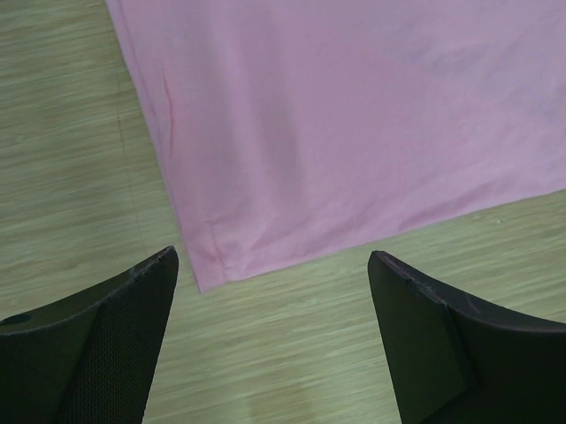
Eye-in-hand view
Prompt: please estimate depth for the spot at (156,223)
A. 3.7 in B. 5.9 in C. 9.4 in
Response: C

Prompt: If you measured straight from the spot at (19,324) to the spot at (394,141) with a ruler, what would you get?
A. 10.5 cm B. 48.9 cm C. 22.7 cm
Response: C

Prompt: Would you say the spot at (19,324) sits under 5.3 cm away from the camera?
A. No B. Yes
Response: A

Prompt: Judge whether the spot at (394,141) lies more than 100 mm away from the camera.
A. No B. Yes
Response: B

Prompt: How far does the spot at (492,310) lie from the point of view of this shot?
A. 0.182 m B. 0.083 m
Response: B

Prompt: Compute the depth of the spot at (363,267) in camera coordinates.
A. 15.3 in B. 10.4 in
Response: B

